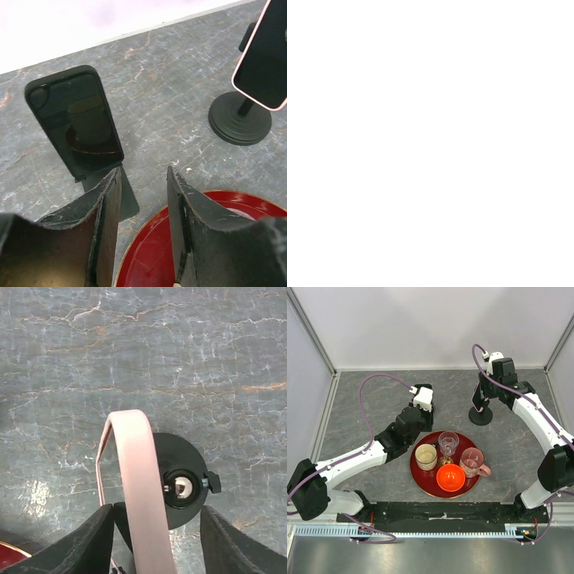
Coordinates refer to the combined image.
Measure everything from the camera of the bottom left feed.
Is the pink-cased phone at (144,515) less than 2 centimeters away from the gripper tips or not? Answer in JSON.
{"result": false}
